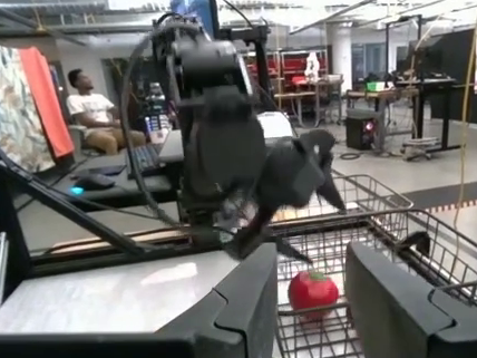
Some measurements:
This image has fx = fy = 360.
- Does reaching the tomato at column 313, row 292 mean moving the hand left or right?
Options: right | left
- right
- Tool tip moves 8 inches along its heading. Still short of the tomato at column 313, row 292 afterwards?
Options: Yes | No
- Yes
